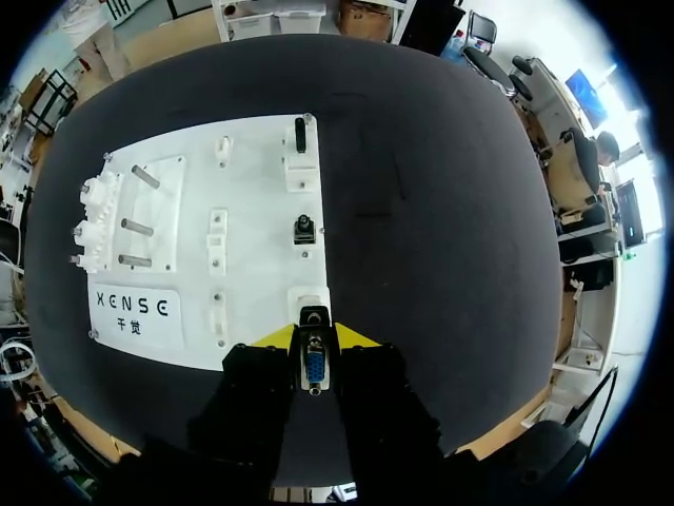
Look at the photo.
How far is the multi-pin plug at pixel column 314, row 368 located from the black connector at pixel column 303, row 228? -> about 10.4cm
Could you check if the board at pixel column 254, row 210 is closer to the camera than 11cm? Reply YES or NO. -> NO
Which one is less deep in the scene, point column 459, row 187 or the multi-pin plug at pixel column 314, row 368? -> the multi-pin plug at pixel column 314, row 368
Which is nearer to us in this shot, point column 462, row 307 or point column 303, row 429? -> point column 303, row 429
Please report the distance between the lens and the black connector at pixel column 303, row 228. -> about 16.8cm
At what distance from the camera does point column 223, row 253 appear? -> about 17.9cm
I need the actual distance from point column 367, row 250 to the board at pixel column 254, row 210, not the on-screen one. -> about 10.8cm
